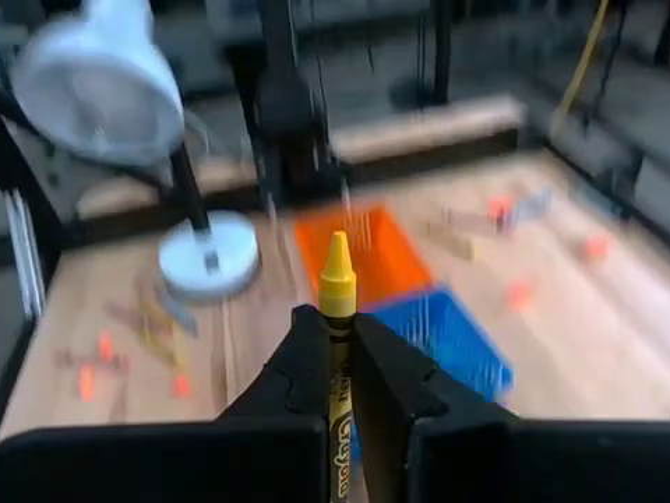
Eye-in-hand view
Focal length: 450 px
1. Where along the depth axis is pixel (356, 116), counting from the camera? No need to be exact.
107 inches
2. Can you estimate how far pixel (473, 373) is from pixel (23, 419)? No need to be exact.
17 inches
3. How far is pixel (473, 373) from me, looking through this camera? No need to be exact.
16 inches
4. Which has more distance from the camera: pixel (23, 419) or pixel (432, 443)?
pixel (23, 419)
